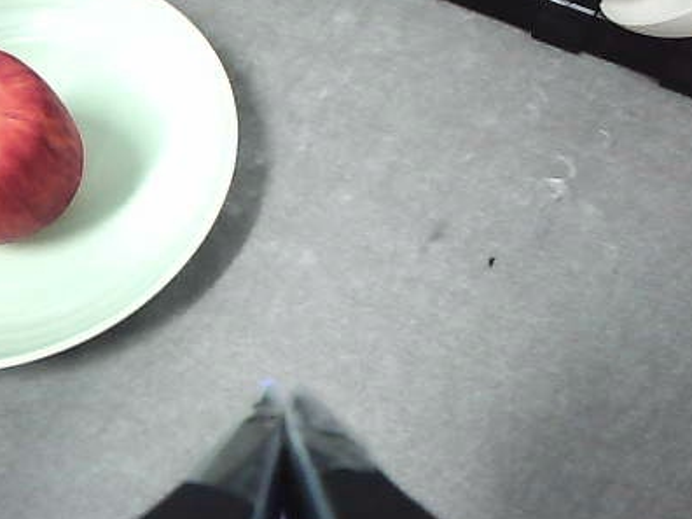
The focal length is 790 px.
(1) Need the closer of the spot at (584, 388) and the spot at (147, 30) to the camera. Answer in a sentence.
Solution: The nearer one is the spot at (584, 388).
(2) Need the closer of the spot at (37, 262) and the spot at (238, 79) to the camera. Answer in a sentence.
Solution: The nearer one is the spot at (37, 262).
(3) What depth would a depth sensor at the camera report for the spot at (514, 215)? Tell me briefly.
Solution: About 34.0 cm.
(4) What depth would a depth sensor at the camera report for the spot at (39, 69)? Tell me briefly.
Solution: Somewhere near 35.8 cm.
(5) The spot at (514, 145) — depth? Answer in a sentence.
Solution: That's 35.6 cm.
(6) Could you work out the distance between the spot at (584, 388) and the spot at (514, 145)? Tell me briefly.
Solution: About 11.2 cm apart.
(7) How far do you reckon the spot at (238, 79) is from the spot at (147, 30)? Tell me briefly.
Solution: 4.7 cm
